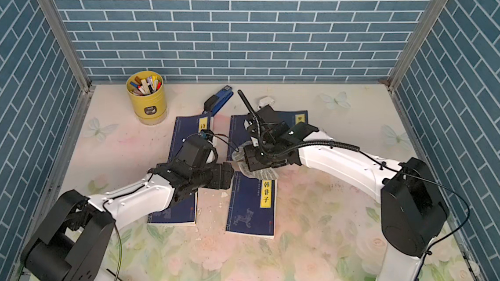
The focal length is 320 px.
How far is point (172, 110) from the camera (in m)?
1.144
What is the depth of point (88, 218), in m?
0.485
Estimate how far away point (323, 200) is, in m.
0.938
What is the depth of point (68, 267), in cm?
43.9
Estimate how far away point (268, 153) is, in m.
0.681
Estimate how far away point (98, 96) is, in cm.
120.2
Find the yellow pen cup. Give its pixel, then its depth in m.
(148, 98), 1.004 m
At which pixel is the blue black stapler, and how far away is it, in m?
(212, 105), 1.108 m
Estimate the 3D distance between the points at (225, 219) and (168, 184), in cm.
32.6
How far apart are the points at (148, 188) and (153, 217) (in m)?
0.332
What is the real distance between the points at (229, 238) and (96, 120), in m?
0.607
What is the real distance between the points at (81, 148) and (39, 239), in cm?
62.8
